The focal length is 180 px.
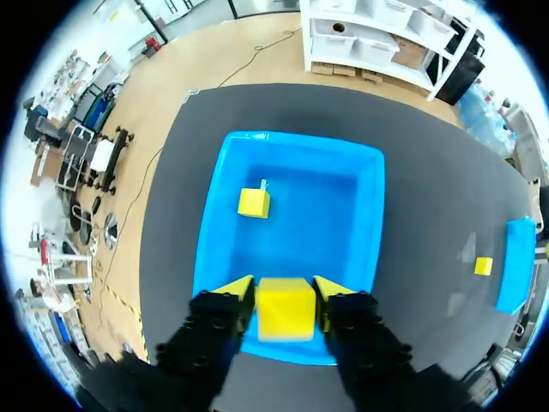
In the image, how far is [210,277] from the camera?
0.573 feet

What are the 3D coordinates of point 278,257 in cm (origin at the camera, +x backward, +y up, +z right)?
(-22.2, -6.0, -0.6)

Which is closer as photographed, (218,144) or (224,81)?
(218,144)

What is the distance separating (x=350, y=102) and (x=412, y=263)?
0.889 feet

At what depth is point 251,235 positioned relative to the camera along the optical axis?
23.0cm

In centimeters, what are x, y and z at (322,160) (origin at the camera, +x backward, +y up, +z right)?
(-19.7, 5.6, 4.5)

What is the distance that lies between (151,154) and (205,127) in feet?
4.645

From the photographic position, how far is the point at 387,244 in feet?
0.690

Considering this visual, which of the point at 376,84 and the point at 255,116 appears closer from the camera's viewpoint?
the point at 255,116

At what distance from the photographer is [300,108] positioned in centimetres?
25.7

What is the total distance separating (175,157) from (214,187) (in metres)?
0.170

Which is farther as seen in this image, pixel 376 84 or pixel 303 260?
pixel 376 84

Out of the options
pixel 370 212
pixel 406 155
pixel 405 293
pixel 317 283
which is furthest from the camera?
pixel 406 155

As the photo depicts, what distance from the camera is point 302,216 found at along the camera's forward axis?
8.92 inches

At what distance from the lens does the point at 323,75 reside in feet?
3.635

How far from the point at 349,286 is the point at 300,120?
239 millimetres

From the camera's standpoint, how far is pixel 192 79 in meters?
1.294

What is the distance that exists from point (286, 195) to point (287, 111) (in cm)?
14.1

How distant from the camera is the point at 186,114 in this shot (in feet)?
0.934

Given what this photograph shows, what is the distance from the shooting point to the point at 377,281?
0.204 metres

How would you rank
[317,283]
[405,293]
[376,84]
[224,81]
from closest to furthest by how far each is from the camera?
[317,283] → [405,293] → [376,84] → [224,81]

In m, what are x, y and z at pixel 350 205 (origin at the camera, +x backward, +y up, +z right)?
(-0.221, 0.006, 0.087)

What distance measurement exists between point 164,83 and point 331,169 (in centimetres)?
236.0
